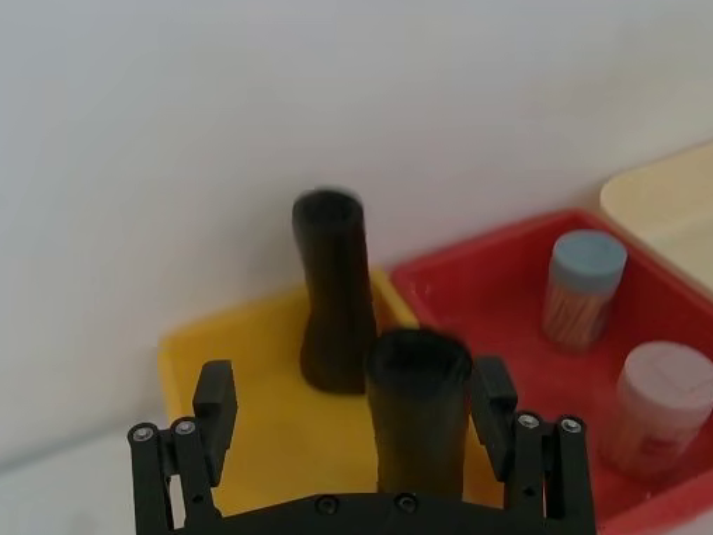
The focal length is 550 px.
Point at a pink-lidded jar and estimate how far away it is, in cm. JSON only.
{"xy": [668, 384], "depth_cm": 31.3}
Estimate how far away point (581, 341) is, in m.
0.441
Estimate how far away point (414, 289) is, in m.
0.447
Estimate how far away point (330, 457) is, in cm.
40.0
